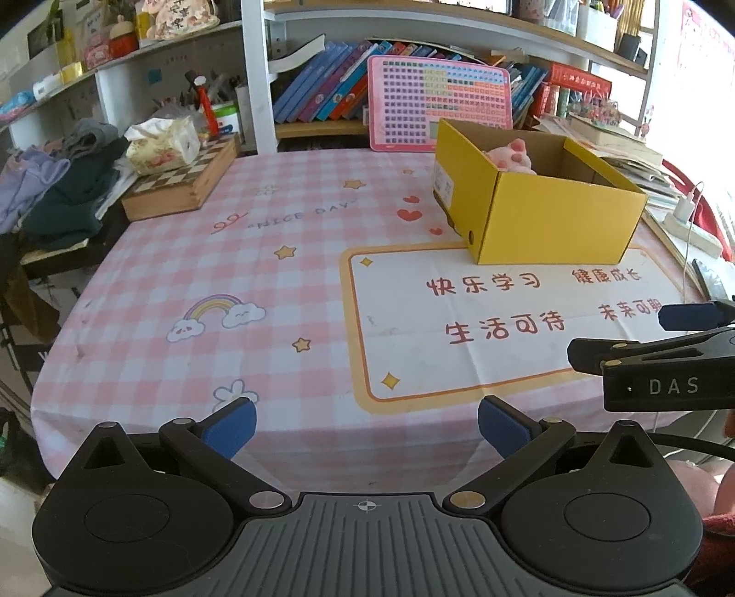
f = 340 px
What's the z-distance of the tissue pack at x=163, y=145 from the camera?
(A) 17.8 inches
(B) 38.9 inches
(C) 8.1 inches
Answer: A
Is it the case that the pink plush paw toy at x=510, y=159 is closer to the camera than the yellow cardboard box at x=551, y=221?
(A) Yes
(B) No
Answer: B
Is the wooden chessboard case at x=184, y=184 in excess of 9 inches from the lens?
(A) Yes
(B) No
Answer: A
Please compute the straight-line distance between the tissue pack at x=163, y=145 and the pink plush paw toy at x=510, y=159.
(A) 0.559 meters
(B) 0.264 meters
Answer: A
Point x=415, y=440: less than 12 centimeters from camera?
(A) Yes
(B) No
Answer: B
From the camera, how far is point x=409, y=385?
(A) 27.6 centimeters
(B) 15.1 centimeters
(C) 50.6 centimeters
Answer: A
